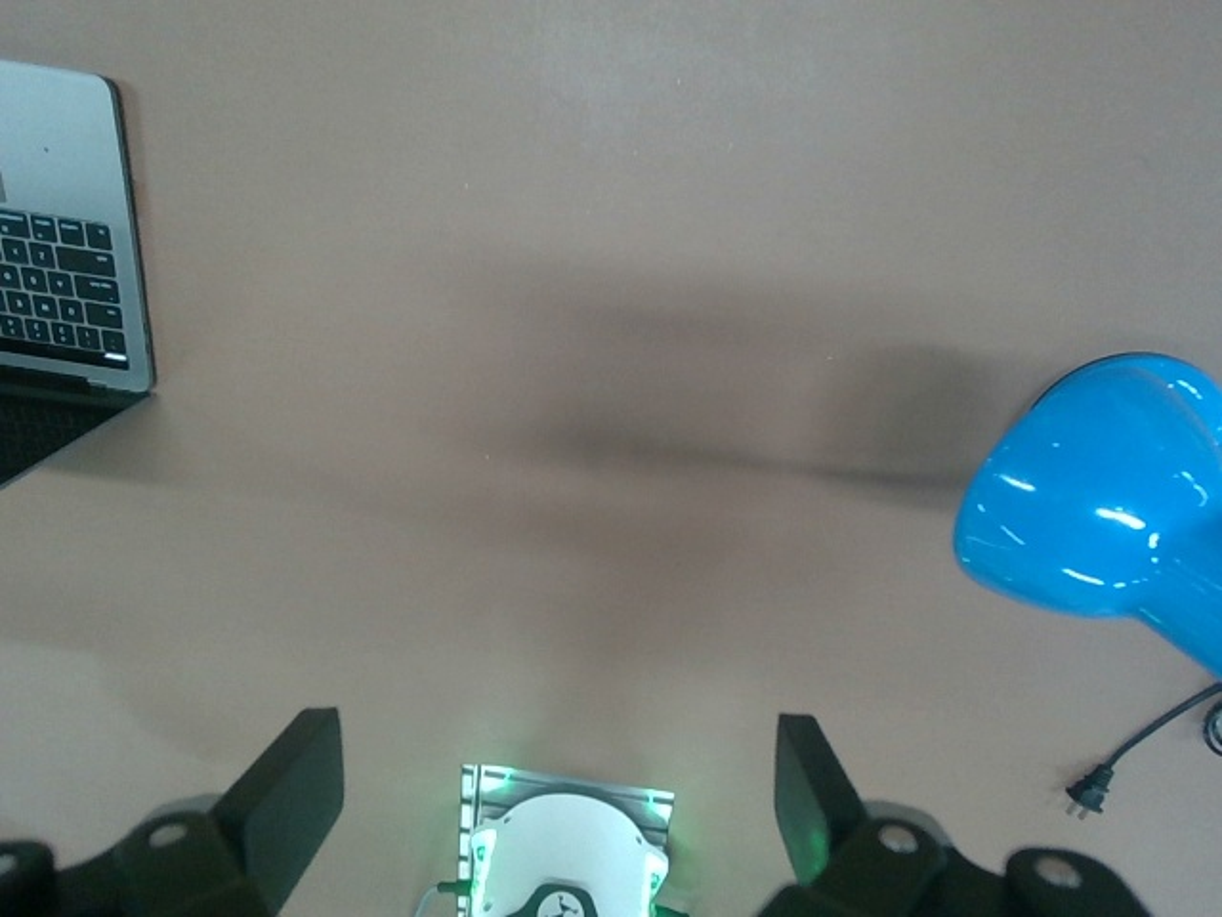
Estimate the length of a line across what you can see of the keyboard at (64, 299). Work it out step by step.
Real size ≈ 10.3 cm
Opposite edges: (64, 218), (64, 360)
Apparent size = 360 − 218 = 142 px
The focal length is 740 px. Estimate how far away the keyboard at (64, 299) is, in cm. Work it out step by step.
Distance from the camera = focal length × real size ÷ apparent size = 740 × 10.3 ÷ 142 = 53.7 cm
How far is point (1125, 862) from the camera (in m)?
0.664
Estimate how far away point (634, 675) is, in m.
0.622
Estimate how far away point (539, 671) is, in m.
0.627
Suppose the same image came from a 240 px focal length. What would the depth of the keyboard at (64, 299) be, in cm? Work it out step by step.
Distance from the camera = focal length × real size ÷ apparent size = 240 × 10.3 ÷ 142 = 17.4 cm
